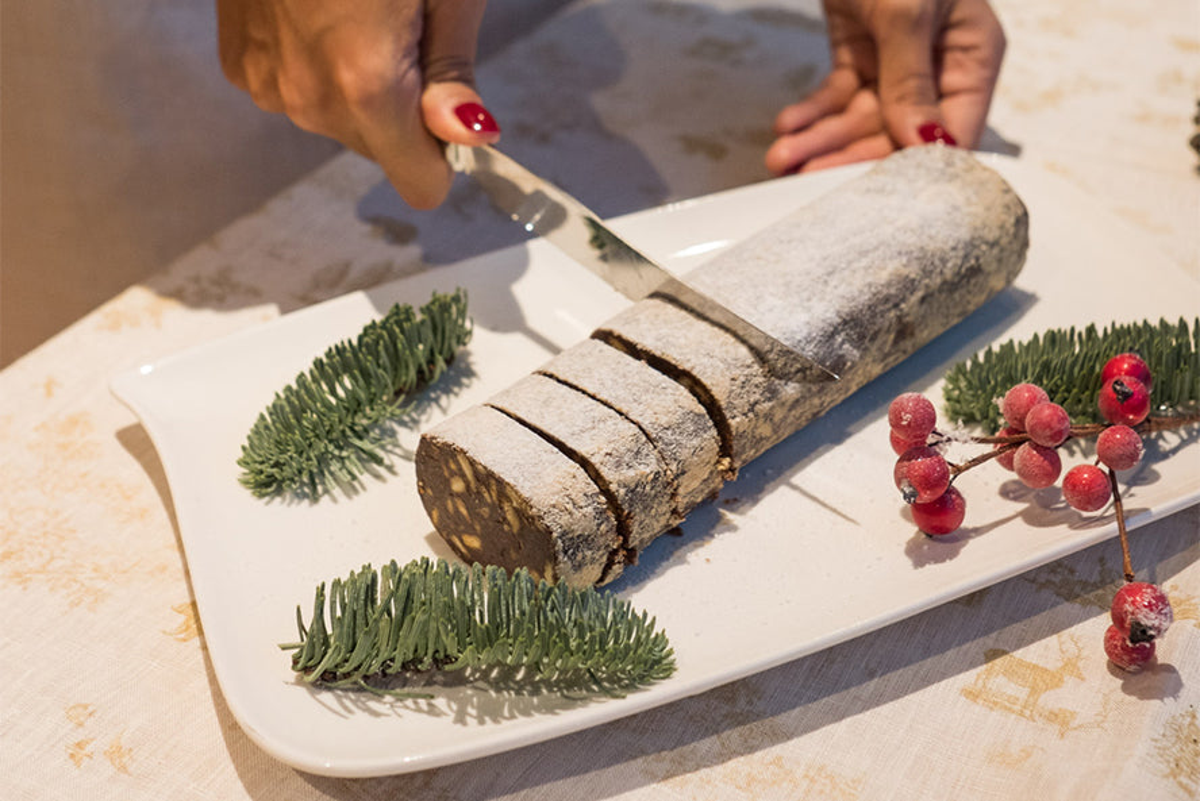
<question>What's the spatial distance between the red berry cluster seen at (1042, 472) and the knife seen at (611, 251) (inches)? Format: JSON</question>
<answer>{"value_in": 6.9}</answer>
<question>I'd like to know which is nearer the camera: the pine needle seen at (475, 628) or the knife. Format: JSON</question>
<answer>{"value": "pine needle"}</answer>
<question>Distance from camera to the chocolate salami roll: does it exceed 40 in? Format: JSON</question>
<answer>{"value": false}</answer>
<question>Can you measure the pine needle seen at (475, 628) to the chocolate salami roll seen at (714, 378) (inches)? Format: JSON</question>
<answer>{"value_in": 4.9}</answer>
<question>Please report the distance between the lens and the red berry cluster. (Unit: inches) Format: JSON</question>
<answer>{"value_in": 20.9}</answer>
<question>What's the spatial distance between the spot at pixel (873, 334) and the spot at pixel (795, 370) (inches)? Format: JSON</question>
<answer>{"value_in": 1.6}</answer>
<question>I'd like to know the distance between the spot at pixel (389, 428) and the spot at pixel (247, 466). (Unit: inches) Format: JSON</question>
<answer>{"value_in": 2.2}</answer>
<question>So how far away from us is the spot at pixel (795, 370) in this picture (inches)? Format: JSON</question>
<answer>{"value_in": 22.2}</answer>
